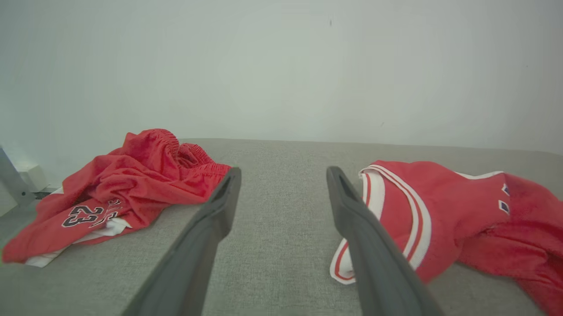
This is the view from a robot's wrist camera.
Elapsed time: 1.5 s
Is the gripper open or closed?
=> The gripper is open.
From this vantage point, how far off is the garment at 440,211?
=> 20 centimetres
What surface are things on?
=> A flat grey surface
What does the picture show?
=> Two crumpled red and white garments lie on a grey surface in front of a pale wall, with two dark gripper fingers in the foreground.
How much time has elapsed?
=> The elapsed time is 1.5 s.
